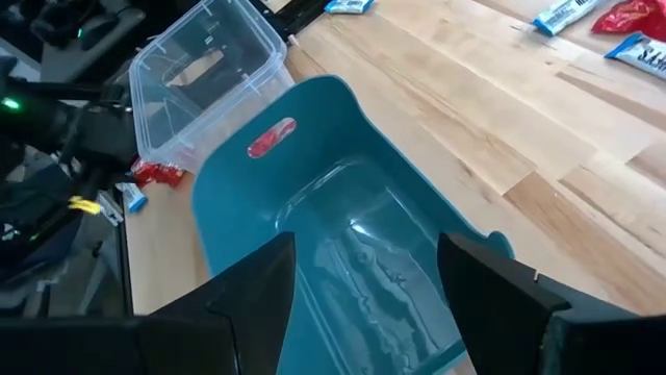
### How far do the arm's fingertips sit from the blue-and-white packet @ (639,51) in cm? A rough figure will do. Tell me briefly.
Around 38 cm, I'd say.

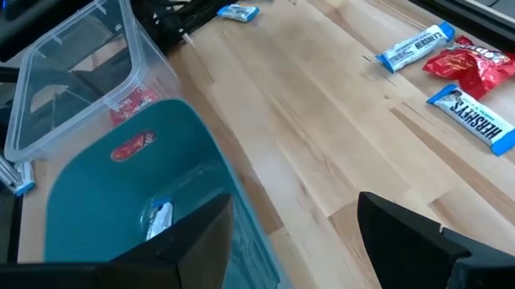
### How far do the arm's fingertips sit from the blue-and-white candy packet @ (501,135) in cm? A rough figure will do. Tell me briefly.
Around 27 cm, I'd say.

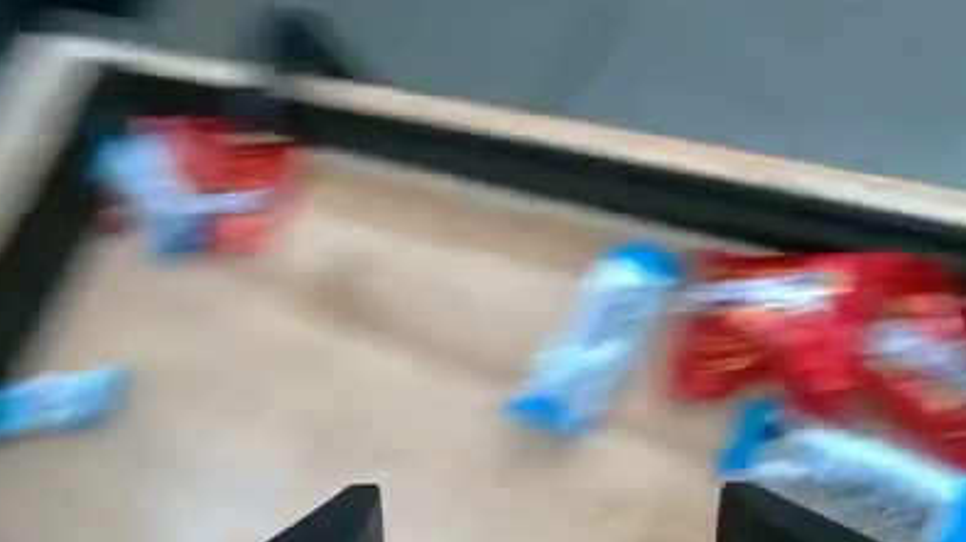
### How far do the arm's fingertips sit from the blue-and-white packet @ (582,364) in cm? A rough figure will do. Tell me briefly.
Around 24 cm, I'd say.

